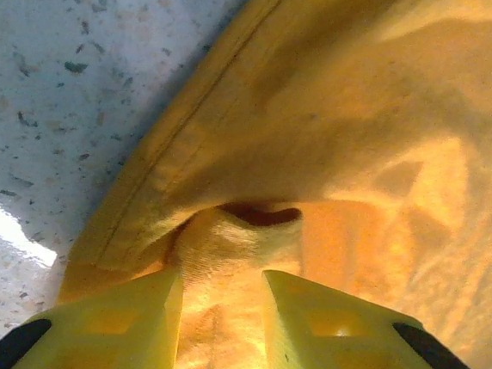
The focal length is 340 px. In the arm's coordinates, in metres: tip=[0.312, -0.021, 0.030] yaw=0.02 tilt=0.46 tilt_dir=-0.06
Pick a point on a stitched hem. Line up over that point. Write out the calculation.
Stitched hem: pixel (199, 104)
Spot straight below the gripper: (216, 278)
Error right in the picture ≈ 0.001 m
Error up in the picture ≈ 0.049 m
Picture right, in the arm's axes = (cos(yaw), sin(yaw)) = (cos(0.02), sin(0.02)) = (1.000, 0.020)
Picture up, in the arm's axes = (-sin(yaw), cos(yaw)) = (-0.020, 1.000)
Move = error right × picture right + error up × picture up = 0.001 × (1.000, 0.020) + 0.049 × (-0.020, 1.000) = (0.000, 0.049) m
Goal = tip + move = (0.312, -0.021) + (0.000, 0.049) = (0.312, 0.028) m
Distance to move = √(0.000² + 0.049²) = 0.049 m
Lined up before moving (within 0.02 m)? 0.049 ≥ 0.02, so no
